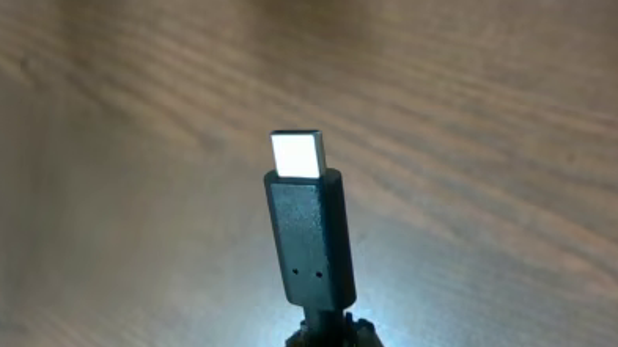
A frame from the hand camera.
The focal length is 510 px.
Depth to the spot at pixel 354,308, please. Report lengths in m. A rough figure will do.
It's about 0.30 metres away.
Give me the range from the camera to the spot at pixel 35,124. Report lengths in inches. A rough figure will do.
Estimated at 16 inches.
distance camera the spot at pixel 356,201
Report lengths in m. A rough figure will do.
Approximately 0.30 metres.
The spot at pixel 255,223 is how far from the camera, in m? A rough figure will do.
Estimated at 0.33 metres.
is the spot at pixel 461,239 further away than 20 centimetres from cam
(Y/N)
Y
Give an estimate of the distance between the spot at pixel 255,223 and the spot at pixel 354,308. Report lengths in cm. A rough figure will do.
I'd say 8 centimetres.
